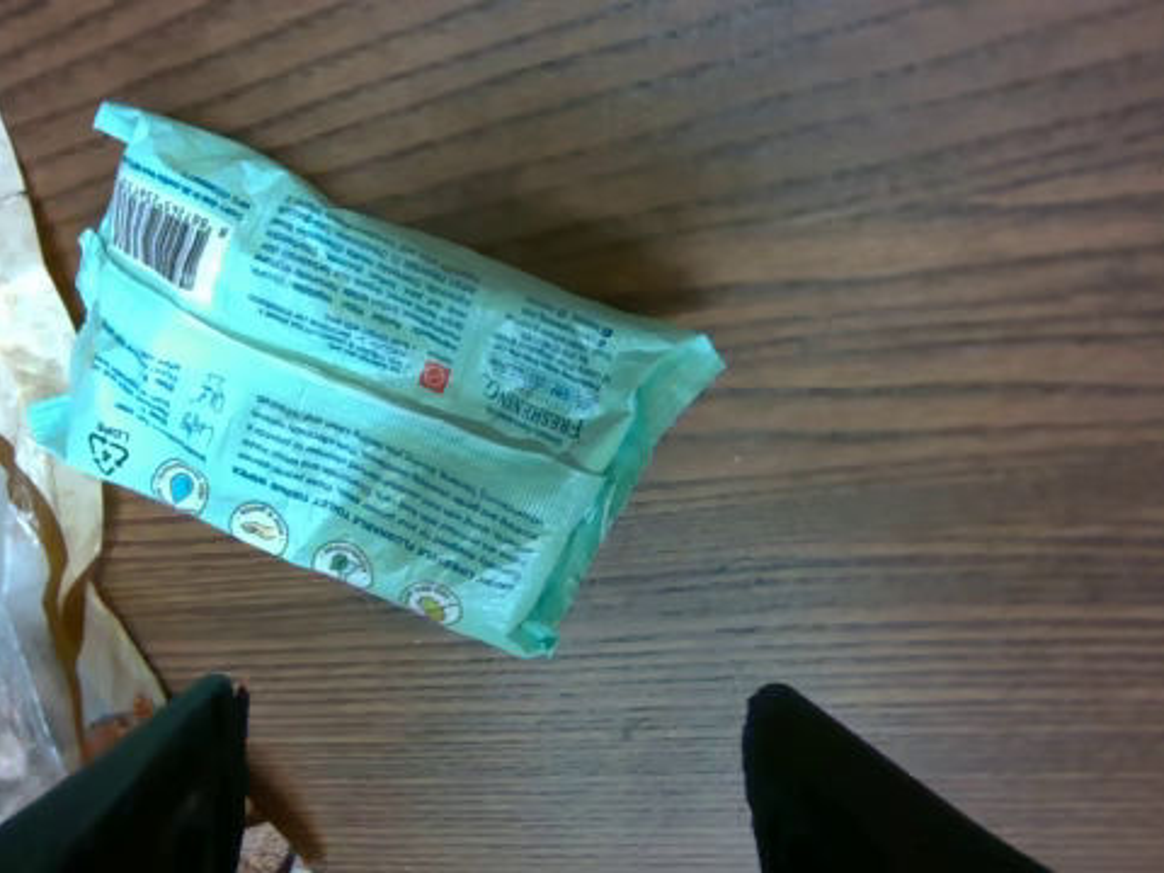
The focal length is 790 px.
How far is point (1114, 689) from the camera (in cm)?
17.3
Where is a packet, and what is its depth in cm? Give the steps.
Pixel: (345, 389)
Edge pixels: (78, 276), (625, 502)
Apparent span = √((625 - 78)² + (502 - 276)²) = 592 px
Actual span ≈ 12.4 cm
Depth = focal length × actual span / apparent span = 790 × 12.4 / 592 = 16.5 cm
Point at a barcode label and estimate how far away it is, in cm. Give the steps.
Pixel: (168, 234)
Edge pixels: (150, 267), (178, 202)
Apparent span = √((178 - 150)² + (267 - 202)²) = 71 px
Actual span ≈ 1.3 cm
Depth = focal length × actual span / apparent span = 790 × 1.3 / 71 = 14.5 cm
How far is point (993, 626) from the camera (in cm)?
17.3
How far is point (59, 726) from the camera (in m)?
0.18
